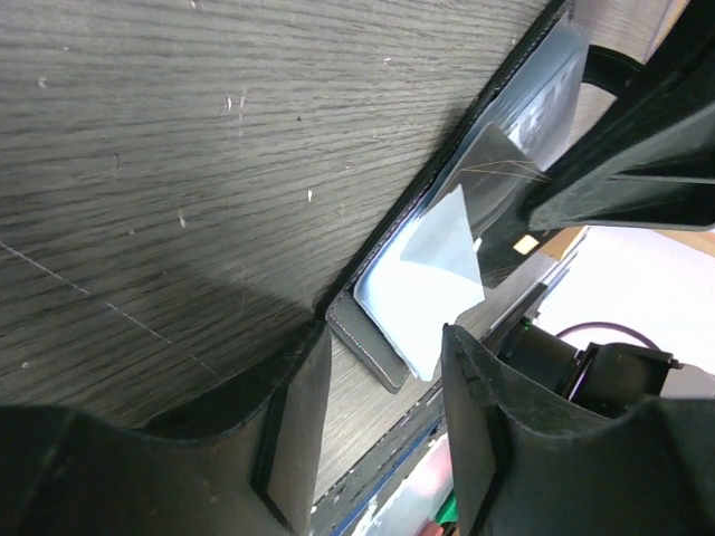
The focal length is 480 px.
### camera to the spot at 393,182 distance pls
(Unit: m) A rough figure will do.
Looking through the camera, the spot at 393,182 is about 0.15 m away.

### Distance from the spot at 88,298 to the spot at 694,278 in m? A rough figure will do.
Between the spot at 694,278 and the spot at 88,298, the distance is 0.73 m.

### Straight-line distance, the spot at 393,182 to the spot at 589,382 in m? A rough figure will do.
The 3D distance between the spot at 393,182 and the spot at 589,382 comes to 0.33 m.

